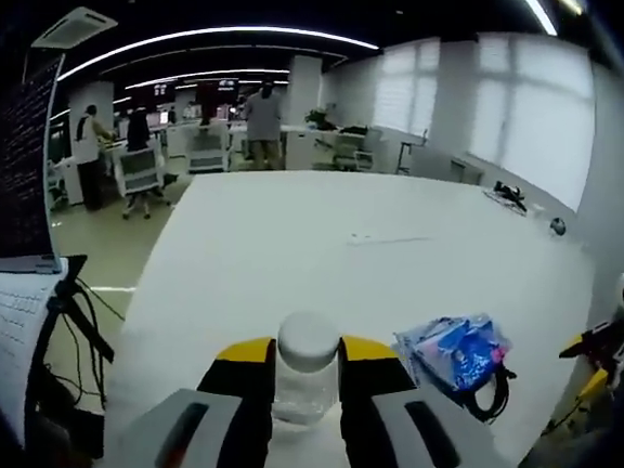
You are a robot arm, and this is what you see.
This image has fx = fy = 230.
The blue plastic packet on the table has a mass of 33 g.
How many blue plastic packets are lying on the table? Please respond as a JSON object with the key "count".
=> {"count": 1}
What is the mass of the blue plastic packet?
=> The blue plastic packet has a mass of 33 g.
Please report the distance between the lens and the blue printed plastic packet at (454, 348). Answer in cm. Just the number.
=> 22.4
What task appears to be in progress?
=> Picking up or placing an object on a table
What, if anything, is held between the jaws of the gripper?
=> A clear container with a white top
